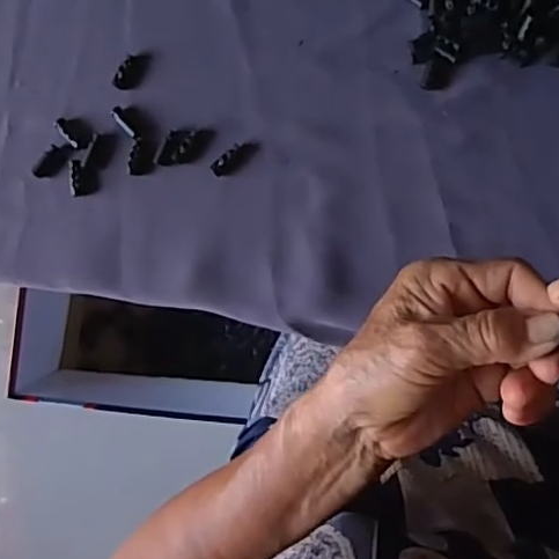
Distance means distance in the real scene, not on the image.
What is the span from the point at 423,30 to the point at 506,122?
79mm

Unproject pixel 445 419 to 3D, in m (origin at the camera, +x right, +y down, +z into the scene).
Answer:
(0.074, 0.061, 0.296)

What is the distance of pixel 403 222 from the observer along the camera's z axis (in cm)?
40.4

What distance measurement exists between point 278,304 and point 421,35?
19.6cm

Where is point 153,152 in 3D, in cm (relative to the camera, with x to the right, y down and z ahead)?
(-8.4, -8.6, 42.9)

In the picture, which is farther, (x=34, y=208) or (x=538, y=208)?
(x=34, y=208)

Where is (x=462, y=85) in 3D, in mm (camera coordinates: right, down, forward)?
(117, -124, 398)

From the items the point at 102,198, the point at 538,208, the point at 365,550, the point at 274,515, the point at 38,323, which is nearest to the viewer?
the point at 365,550

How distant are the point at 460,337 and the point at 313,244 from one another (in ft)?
0.554

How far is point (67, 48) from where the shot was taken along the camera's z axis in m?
0.442

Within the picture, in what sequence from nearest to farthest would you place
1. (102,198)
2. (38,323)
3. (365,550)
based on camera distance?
(365,550)
(102,198)
(38,323)

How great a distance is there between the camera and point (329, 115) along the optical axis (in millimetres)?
412

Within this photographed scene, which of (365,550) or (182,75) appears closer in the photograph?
(365,550)

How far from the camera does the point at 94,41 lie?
0.438 meters

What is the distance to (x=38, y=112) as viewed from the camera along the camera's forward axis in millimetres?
446

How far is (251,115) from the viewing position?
0.420m

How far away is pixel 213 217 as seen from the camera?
426 millimetres

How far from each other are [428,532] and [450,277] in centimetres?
12.3

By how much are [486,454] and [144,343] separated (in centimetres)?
64.2

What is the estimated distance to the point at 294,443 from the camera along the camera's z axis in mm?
305

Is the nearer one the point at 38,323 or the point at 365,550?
the point at 365,550

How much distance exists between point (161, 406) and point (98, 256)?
1.813ft

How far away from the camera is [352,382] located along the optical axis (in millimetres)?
282
